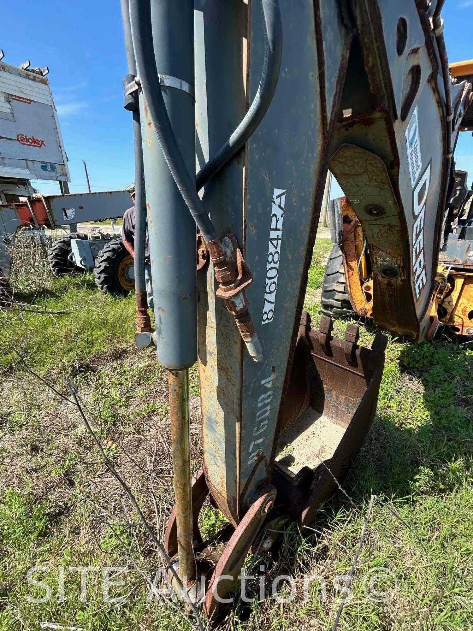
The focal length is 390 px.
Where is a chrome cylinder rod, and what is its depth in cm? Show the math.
Location: (181, 472)
Endpoints: (177, 371), (186, 585)
Span in the image = √((186 - 177)² + (585 - 371)²) = 214 px
Actual span ≈ 50.5 cm
Distance from the camera = focal length × actual span / span in the image = 390 × 50.5 / 214 = 92.0 cm
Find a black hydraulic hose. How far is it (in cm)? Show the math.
Location: (448, 94)
Endpoints: (440, 0), (444, 210)
Span in the image = √((444 - 440)² + (210 - 0)²) = 210 px
Actual span ≈ 60.9 cm
Distance from the camera = focal length × actual span / span in the image = 390 × 60.9 / 210 = 113.1 cm
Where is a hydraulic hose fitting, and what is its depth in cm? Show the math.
Location: (234, 288)
Endpoints: (222, 239), (256, 360)
Span in the image = √((256 - 222)² + (360 - 239)²) = 126 px
Actual span ≈ 24.6 cm
Distance from the camera = focal length × actual span / span in the image = 390 × 24.6 / 126 = 76.1 cm
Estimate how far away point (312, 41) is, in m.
0.78
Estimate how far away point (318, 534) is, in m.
1.35
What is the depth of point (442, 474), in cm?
154.7
